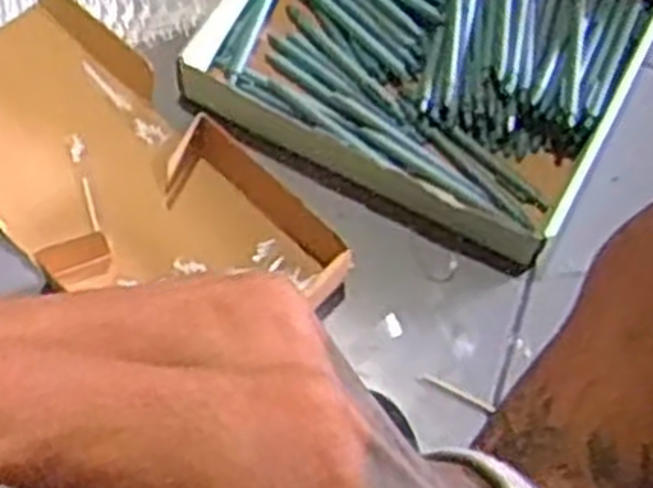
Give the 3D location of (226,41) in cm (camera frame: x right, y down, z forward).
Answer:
(-8.0, -16.1, 80.4)

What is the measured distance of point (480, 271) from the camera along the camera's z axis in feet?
2.447

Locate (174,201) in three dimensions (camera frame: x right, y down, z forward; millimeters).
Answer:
(-114, -32, 762)

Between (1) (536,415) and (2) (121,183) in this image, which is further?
(2) (121,183)

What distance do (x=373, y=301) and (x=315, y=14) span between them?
0.248 meters

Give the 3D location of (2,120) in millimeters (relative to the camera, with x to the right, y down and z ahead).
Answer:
(-250, -94, 768)

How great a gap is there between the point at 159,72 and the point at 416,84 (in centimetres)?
19.9

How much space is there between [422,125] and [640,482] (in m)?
0.366

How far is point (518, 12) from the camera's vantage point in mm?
804

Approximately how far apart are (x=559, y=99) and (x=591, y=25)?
2.80 inches

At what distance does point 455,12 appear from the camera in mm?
804

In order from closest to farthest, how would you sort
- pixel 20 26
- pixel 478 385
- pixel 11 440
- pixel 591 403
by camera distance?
pixel 11 440
pixel 591 403
pixel 478 385
pixel 20 26

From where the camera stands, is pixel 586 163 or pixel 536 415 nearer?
pixel 536 415

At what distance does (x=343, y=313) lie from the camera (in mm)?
731

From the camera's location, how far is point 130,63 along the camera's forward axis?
0.788 metres

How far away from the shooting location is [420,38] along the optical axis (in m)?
0.804

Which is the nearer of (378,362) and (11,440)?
(11,440)

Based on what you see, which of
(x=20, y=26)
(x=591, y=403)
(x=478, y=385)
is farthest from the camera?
(x=20, y=26)

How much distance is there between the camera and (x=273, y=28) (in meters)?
0.820

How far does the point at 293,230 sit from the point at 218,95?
0.125m

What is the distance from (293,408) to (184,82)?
2.134 ft

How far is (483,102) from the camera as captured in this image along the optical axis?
786 mm

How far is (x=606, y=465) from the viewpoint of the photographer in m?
0.473
